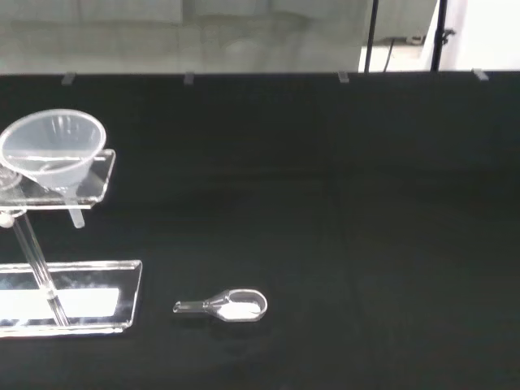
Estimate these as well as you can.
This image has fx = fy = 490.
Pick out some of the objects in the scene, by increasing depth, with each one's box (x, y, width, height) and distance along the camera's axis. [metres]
- clear plastic funnel: [0, 109, 106, 119], 0.484 m
- clear acrylic stand: [0, 150, 142, 187], 0.581 m

